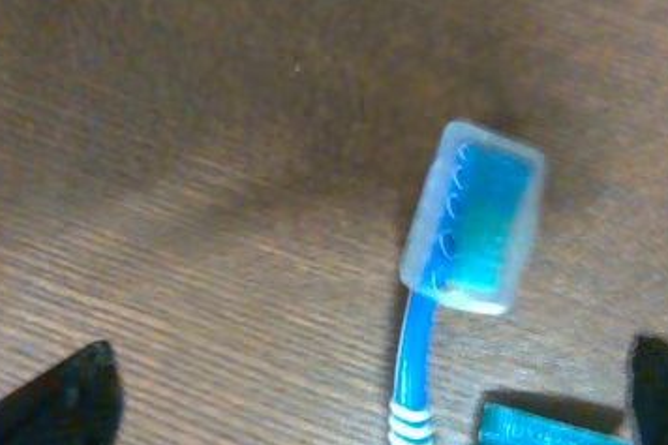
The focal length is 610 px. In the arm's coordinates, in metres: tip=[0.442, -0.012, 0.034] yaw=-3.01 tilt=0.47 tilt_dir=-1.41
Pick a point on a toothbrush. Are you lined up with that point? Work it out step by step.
Toothbrush: pixel (470, 241)
Where the gripper would land: (361, 312)
Gap right in the picture ≈ 0.022 m
Gap up in the picture ≈ 0.017 m
Picture right, in the arm's axes = (cos(yaw), sin(yaw)) = (cos(-3.01), sin(-3.01)) = (-0.991, -0.131)
Picture up, in the arm's axes = (-sin(yaw), cos(yaw)) = (0.131, -0.991)
Move = gap right · picture right + gap up · picture up = 0.022 · (-0.991, -0.131) + 0.017 · (0.131, -0.991) = (-0.020, -0.020) m
New position = tip + move = (0.442, -0.012) + (-0.020, -0.020) = (0.422, -0.032) m
Distance to move = √((-0.020)² + (-0.020)²) = 0.028 m
Lined up (within 0.02 m)? 0.028 ≥ 0.02, so no
